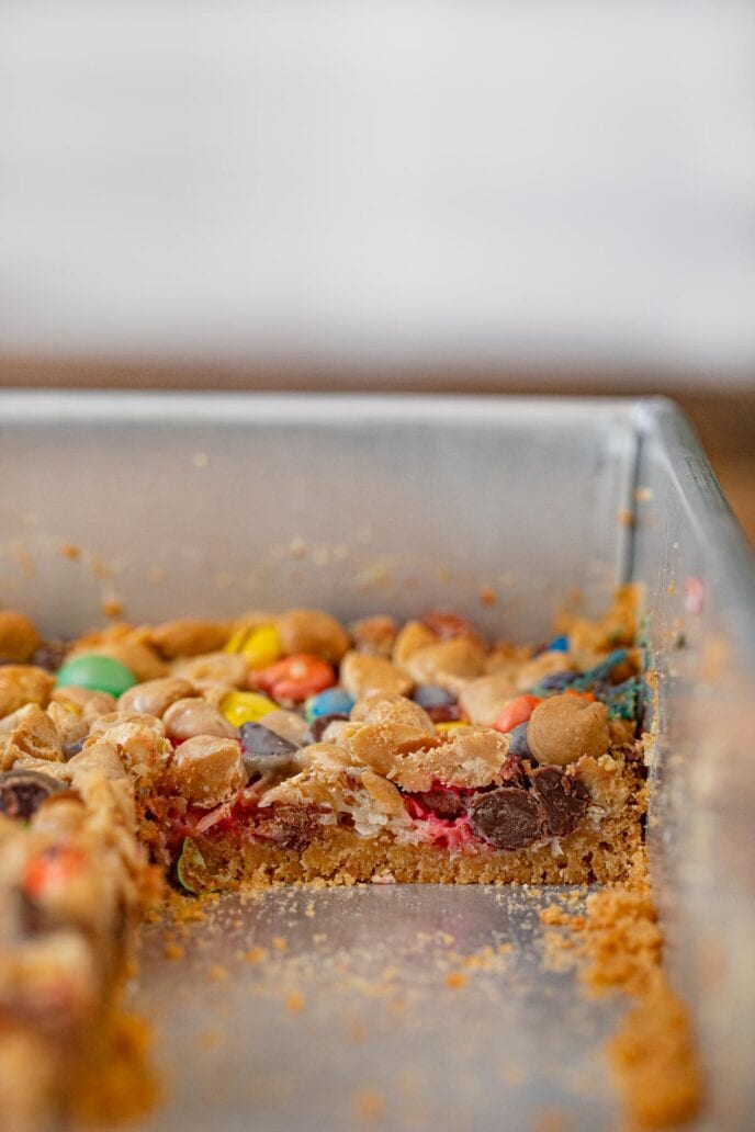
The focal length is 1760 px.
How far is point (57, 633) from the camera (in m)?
0.32
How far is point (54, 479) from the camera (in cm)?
31.9
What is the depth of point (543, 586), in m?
0.32
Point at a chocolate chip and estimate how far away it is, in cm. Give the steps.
Location: (507, 817)
Edge pixels: (470, 808), (544, 826)
Span in pixels = sqrt((544 - 470)^2 + (826 - 808)^2) = 76 px
Actual span ≈ 1.1 cm
Depth = focal length * actual span / span in pixels = 1760 * 1.1 / 76 = 25.5 cm
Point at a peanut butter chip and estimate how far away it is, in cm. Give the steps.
Location: (567, 731)
Edge pixels: (528, 736), (607, 724)
Span in pixels = sqrt((607 - 528)^2 + (736 - 724)^2) = 80 px
Actual span ≈ 1.2 cm
Depth = focal length * actual span / span in pixels = 1760 * 1.2 / 80 = 26.4 cm
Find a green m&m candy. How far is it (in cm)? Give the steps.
Location: (97, 675)
Edge pixels: (59, 671), (136, 678)
Span in pixels = sqrt((136 - 59)^2 + (678 - 671)^2) = 77 px
Actual span ≈ 1.3 cm
Depth = focal length * actual span / span in pixels = 1760 * 1.3 / 77 = 29.7 cm
